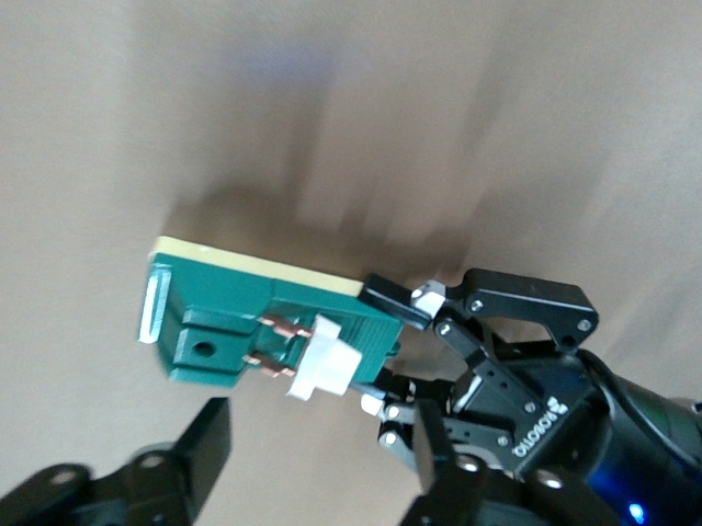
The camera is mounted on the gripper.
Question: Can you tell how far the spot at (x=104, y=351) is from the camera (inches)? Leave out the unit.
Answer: 8.5

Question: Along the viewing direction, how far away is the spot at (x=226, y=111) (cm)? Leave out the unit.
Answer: 17.2

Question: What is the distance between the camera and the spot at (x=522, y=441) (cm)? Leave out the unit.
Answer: 21.5

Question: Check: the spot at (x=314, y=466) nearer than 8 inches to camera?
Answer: Nope.

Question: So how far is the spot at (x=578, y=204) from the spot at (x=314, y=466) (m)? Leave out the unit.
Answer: 0.234

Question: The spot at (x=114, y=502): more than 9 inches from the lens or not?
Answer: Nope.

